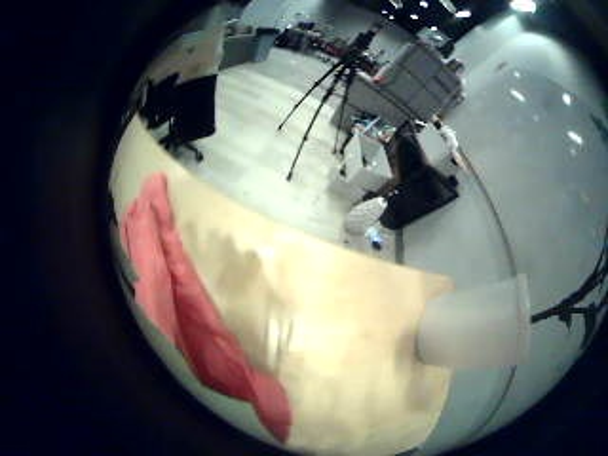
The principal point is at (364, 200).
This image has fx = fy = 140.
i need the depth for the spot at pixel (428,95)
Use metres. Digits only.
1.271
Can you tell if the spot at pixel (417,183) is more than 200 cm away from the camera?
No
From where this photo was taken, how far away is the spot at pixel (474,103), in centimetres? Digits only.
106.2
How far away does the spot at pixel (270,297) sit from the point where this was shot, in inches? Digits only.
5.2
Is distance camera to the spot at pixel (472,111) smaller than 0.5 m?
No
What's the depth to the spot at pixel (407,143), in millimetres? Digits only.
1161
